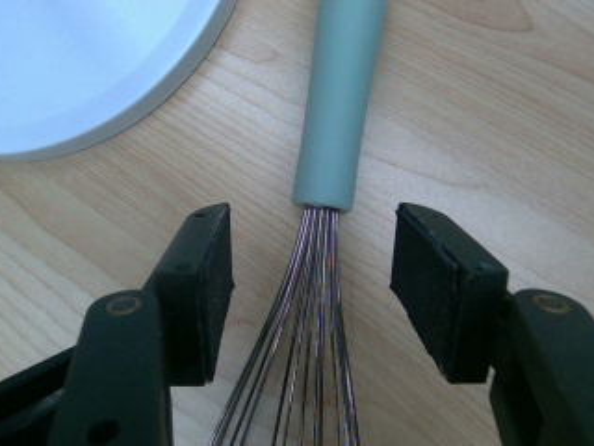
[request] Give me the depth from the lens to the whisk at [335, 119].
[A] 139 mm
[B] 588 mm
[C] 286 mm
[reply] [A]
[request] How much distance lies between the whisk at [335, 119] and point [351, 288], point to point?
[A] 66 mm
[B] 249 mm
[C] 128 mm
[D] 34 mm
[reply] [A]
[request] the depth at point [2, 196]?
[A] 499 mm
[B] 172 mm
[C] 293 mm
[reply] [B]
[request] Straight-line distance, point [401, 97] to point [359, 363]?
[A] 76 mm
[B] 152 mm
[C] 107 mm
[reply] [C]
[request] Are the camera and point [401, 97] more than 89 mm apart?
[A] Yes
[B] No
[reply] [A]
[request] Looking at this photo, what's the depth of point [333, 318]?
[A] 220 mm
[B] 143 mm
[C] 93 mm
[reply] [B]
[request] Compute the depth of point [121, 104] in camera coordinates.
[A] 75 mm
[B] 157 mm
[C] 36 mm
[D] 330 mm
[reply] [B]
